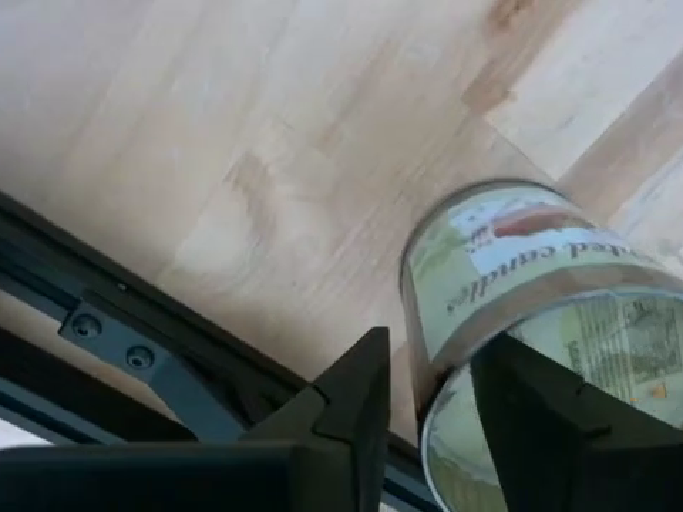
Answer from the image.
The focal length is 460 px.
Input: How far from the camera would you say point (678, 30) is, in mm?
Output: about 137 millimetres
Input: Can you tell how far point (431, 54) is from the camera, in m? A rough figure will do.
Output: about 0.15 metres
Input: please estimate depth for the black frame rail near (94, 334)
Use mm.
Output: about 178 millimetres
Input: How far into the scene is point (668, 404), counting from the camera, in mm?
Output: about 104 millimetres
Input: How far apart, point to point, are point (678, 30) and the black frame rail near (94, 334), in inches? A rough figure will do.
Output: about 9 inches
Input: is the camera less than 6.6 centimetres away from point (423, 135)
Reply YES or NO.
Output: NO
